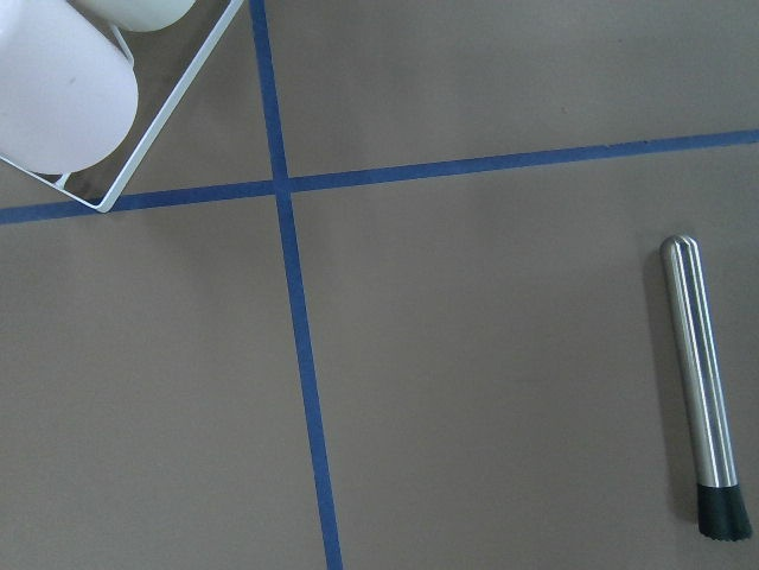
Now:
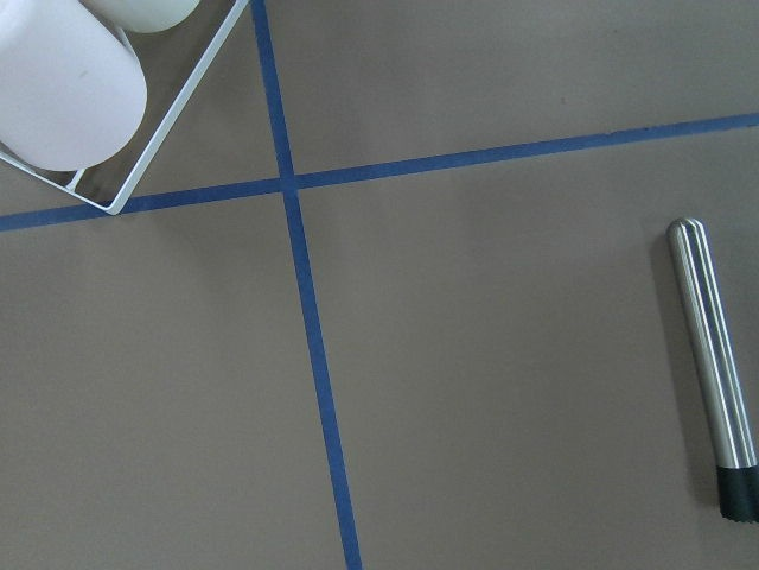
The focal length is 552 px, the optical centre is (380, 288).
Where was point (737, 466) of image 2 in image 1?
[717, 484]
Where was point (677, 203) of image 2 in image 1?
[673, 220]
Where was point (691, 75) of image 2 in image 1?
[694, 89]
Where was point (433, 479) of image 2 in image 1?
[416, 487]
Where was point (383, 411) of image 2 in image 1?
[369, 418]
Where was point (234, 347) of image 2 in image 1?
[221, 350]
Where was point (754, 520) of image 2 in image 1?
[731, 539]
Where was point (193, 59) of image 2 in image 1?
[189, 56]
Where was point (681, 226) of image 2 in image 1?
[675, 243]
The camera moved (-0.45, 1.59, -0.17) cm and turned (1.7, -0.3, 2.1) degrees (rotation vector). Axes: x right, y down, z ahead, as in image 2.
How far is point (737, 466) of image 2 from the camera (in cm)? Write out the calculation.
Same point in image 1: (717, 484)
Lens distortion: small
Corrected for the turn = (717, 484) rotated by (-1.7, 0.3, -2.1) degrees = (732, 491)
Shift in y = 491 - 466 = 25 px
Pixels from centre = 491 - 288 = 203 px
Depth = (focal length * move down - pixels from centre * move ahead) / shift = (552 * 1.59 - 203 * (-0.17)) / 25 = (877.68 - (-34.51)) / 25 = 912.19 / 25 = 36.5 cm
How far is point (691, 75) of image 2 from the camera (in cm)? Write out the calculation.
Same point in image 1: (694, 89)
Lens distortion: small
Corrected for the turn = (694, 89) rotated by (-1.7, 0.3, -2.1) degrees = (687, 95)
Shift in y = 95 - 75 = 20 px
Pixels from centre = 95 - 288 = -193 px
Depth = (focal length * move down - pixels from centre * move ahead) / shift = (552 * 1.59 - (-193) * (-0.17)) / 20 = (877.68 - 32.81) / 20 = 844.87 / 20 = 42.2 cm
